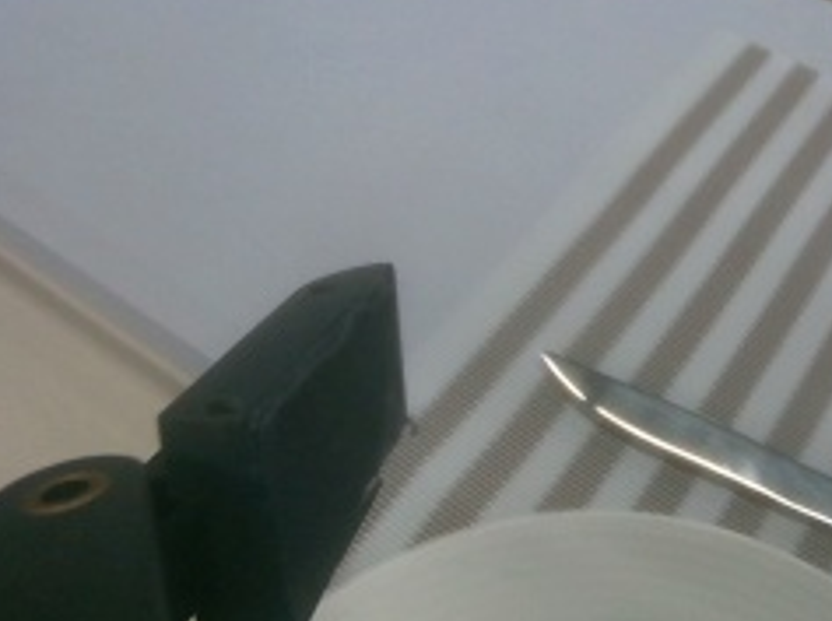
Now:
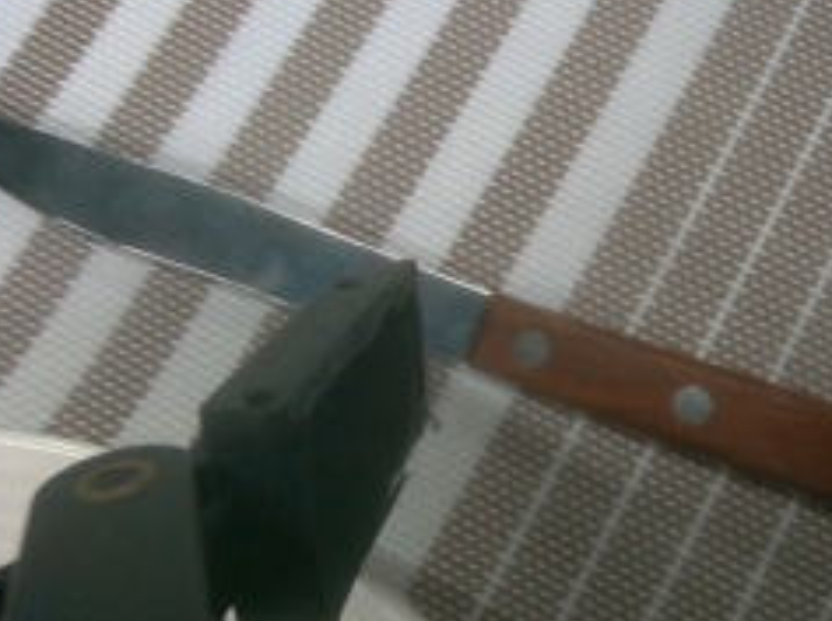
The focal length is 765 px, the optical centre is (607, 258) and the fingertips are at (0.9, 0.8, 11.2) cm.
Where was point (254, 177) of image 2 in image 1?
[723, 411]
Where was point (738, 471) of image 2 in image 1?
out of view
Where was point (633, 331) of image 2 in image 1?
out of view
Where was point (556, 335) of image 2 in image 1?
out of view
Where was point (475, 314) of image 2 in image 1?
out of view
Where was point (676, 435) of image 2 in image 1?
out of view
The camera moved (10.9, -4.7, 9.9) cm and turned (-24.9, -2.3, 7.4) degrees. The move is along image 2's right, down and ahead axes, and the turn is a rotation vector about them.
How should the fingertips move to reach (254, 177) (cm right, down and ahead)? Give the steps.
Match in image 1: (723, 411)
Lens distortion: small
Corrected for the turn = (723, 411) rotated by (24.9, 2.3, -7.4) degrees = (754, 55)
Disparity in x = 754 - 254 = 500 px
Pixels from centre = 754 - 607 = 147 px
Depth = (focal length * move right - pixels from centre * move ahead) / disparity = (765 * 10.9 - 147 * 9.9) / 500 = (8338.5 - 1455.3) / 500 = 6883.2 / 500 = 13.8 cm
Right of the camera = (x - centre x) * depth / focal length = (254 - 607) * 13.8 / 765 = -6.4 cm
Down from the camera = (y - centre y) * depth / focal length = (177 - 258) * 13.8 / 765 = -1.5 cm
Offset = (right, down, depth) - fingertips = (-6.4, -1.5, 13.8) - (0.9, 0.8, 11.2) = (-7.3, -2.3, 2.6) cm
Is that point where the fingertips would close? no
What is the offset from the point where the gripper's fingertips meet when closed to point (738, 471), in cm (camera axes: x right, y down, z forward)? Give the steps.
Match in image 1: out of view, so can't triangulate
Estimated depth ≈ 12.4 cm
Right of the camera = (x - centre x) * depth / focal length = (738 - 607) * 12.4 / 765 = 2.1 cm
Down from the camera = (y - centre y) * depth / focal length = (471 - 258) * 12.4 / 765 = 3.5 cm
Offset = (right, down, depth) - fingertips = (2.1, 3.5, 12.4) - (0.9, 0.8, 11.2) = (1.2, 2.7, 1.2) cm
Is that point where the fingertips would close? no
